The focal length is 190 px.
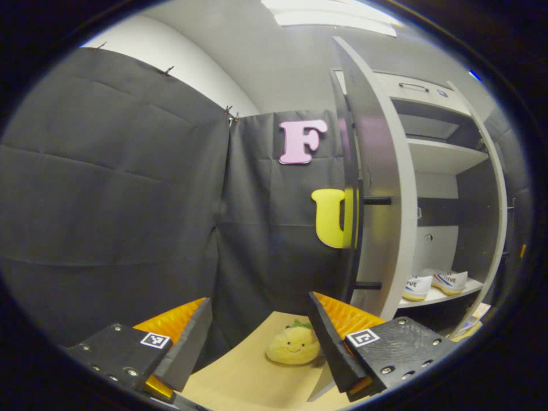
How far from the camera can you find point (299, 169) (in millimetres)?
1108

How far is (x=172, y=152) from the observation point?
2.475ft

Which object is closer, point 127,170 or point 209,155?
point 127,170

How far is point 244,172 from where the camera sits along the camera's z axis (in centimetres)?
114.7

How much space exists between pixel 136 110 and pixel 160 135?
0.642 ft

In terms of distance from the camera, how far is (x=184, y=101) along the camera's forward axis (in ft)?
2.557

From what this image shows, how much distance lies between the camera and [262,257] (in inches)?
40.92

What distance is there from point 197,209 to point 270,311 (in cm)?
84.7

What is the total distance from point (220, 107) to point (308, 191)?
2.952ft

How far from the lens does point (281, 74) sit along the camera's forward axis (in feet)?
6.435

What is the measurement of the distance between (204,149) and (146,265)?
77.7 cm

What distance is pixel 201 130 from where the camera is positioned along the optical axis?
0.943 metres

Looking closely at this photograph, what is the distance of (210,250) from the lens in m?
0.991

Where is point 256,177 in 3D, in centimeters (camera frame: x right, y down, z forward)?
(-11.2, -20.0, 114.1)

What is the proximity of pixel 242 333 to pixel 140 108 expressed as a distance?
5.360 feet

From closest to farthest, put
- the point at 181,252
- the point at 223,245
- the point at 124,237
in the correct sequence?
the point at 124,237 → the point at 181,252 → the point at 223,245

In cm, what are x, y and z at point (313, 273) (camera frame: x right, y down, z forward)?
(23.4, 44.7, 97.8)

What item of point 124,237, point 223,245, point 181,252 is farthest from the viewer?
point 223,245

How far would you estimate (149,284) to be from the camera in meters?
0.587

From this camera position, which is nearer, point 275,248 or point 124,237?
point 124,237

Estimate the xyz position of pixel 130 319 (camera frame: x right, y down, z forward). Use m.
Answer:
(-0.593, 0.555, 0.435)

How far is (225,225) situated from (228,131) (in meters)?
0.746
